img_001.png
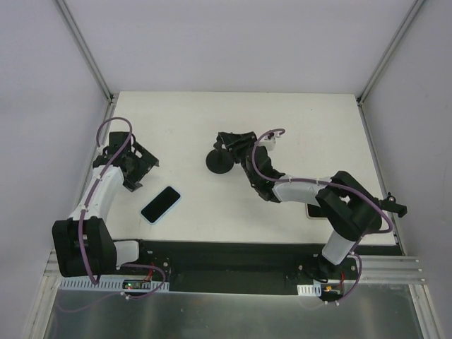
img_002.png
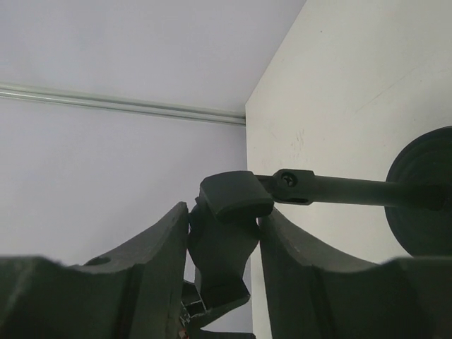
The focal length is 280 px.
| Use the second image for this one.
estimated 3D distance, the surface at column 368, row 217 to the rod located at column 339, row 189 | 15 cm |
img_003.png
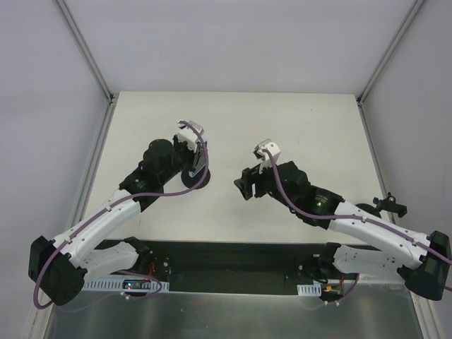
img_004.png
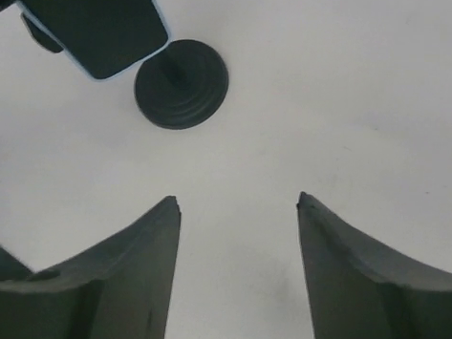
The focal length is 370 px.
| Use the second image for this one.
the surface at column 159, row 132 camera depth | 77 cm |
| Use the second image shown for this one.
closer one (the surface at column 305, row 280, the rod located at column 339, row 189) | the surface at column 305, row 280 |
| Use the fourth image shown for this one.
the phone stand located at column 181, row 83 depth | 41 cm |
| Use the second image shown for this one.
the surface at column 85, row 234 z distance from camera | 66 cm |
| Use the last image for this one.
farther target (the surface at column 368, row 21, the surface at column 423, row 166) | the surface at column 368, row 21 |
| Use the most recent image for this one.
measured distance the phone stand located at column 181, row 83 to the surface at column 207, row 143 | 7 cm |
